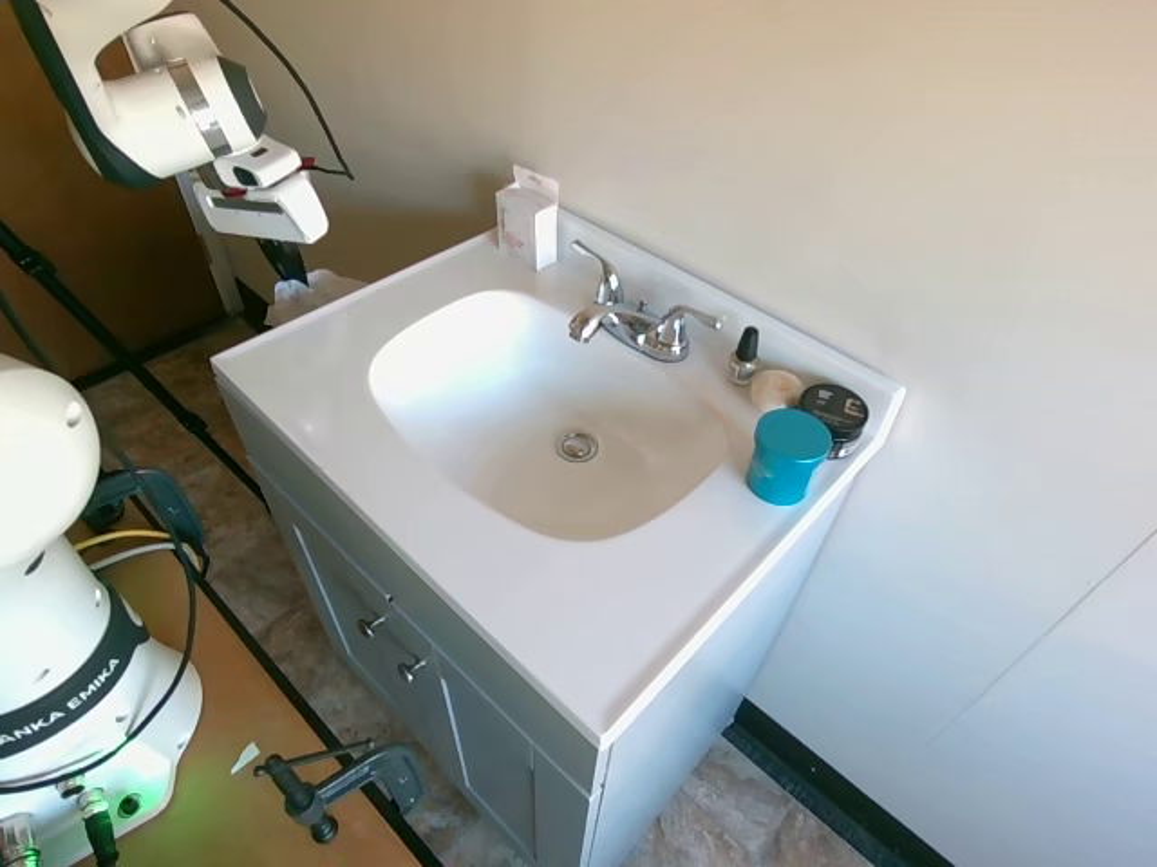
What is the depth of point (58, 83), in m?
0.60
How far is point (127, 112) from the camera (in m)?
0.69
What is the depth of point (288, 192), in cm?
84.0
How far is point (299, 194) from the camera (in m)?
0.85
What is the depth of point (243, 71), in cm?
74.4
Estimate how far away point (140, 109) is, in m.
0.70
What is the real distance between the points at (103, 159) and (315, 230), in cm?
22.9
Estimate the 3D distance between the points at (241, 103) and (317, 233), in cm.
17.7
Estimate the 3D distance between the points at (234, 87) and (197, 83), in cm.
3.3
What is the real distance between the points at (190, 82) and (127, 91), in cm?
5.9
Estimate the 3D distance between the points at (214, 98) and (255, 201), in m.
0.17
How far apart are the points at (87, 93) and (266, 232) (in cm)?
28.7
